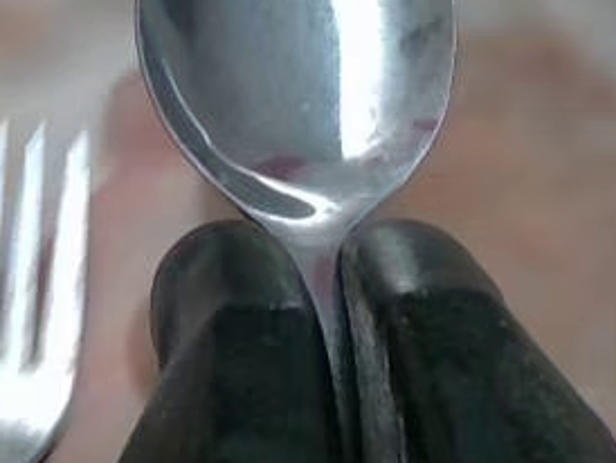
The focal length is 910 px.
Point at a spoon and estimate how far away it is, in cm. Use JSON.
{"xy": [297, 5], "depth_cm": 11.6}
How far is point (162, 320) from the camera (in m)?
0.104
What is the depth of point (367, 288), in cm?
8.1
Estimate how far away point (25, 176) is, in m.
0.143
